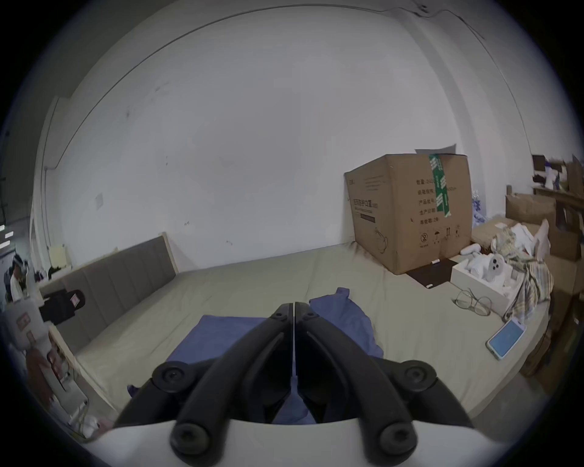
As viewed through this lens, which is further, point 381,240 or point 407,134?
point 407,134

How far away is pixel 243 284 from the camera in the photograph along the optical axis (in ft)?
2.841

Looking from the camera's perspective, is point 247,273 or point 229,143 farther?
point 229,143

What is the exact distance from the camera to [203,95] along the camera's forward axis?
1.001 meters

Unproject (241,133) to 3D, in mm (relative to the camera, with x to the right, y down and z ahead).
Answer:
(-369, -732, 1085)

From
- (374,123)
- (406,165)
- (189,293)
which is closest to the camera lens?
(406,165)

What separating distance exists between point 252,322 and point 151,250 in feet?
3.473

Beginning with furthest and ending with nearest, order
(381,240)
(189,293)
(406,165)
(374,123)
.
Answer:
(374,123)
(189,293)
(381,240)
(406,165)

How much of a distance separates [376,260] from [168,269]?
4.933ft

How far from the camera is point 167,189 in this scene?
1163 millimetres

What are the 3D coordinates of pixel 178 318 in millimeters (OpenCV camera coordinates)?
(-503, 373, 598)

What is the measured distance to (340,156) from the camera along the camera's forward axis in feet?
3.676

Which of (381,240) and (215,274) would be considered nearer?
(381,240)

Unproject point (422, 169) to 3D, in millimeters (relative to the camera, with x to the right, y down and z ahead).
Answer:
(532, -264, 542)

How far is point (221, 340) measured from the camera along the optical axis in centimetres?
45.9

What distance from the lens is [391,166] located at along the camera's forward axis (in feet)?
1.817

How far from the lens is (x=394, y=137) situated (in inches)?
42.30

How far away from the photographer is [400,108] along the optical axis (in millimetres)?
1016

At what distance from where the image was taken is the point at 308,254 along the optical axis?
1135 mm

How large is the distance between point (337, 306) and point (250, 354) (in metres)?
0.513

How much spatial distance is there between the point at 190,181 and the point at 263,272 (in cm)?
90.0

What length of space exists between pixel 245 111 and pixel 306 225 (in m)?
0.976

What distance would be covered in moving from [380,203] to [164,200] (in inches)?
61.20
